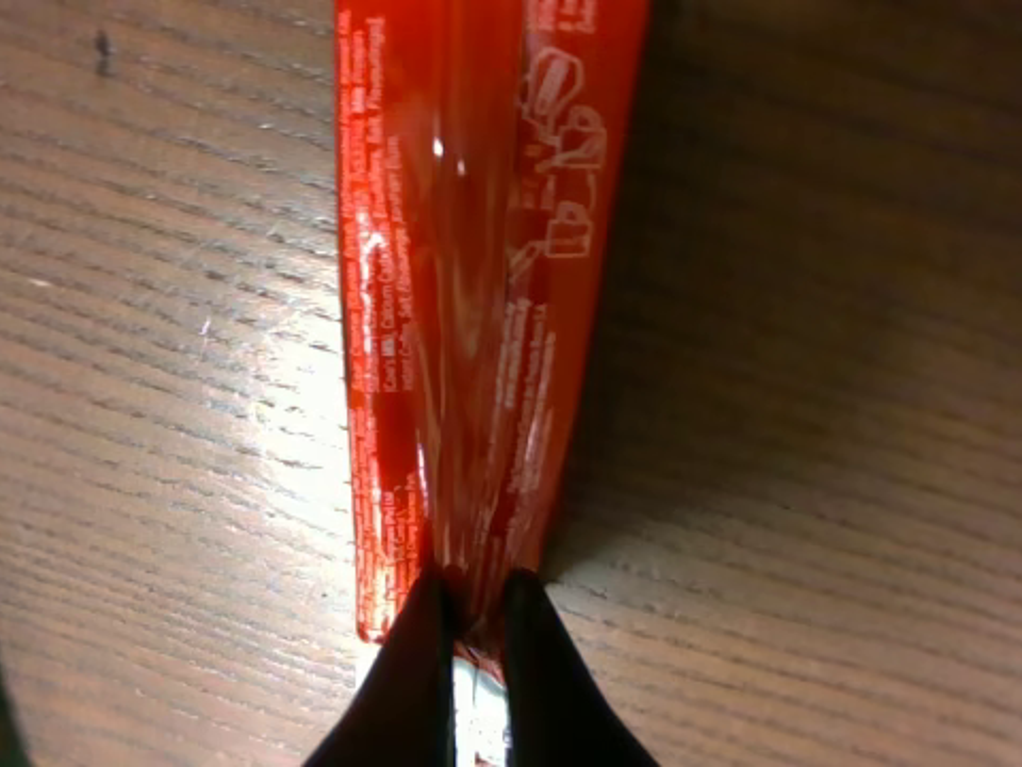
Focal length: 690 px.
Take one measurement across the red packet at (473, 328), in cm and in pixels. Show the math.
Physical size: about 2.7 cm
Opposite edges: (345, 328), (590, 328)
Apparent size = 590 - 345 = 245 px
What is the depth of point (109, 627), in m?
0.117
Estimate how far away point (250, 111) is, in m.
0.079
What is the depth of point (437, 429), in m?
0.078
